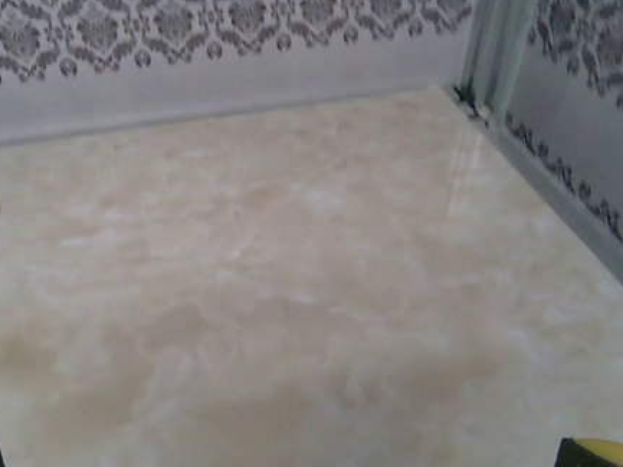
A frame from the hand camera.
Say the depth of point column 287, row 443. (in centimeters) Roughly is fine.
Point column 287, row 443 sits about 26 cm away.

What's the z-distance of point column 196, row 335 from the camera in centimeters? Roughly is fine.
About 30 cm from the camera.

How far does point column 466, row 463 sit from point column 605, row 341 in centimeters? Roughly is fine.
11 cm or so.

Is distance camera to point column 561, row 426 smaller than 10 cm? Return a boolean.
false

Judging from the image, how far is point column 551, row 134 from point column 196, row 335 in centimeters? Roughly is fine.
About 36 cm.

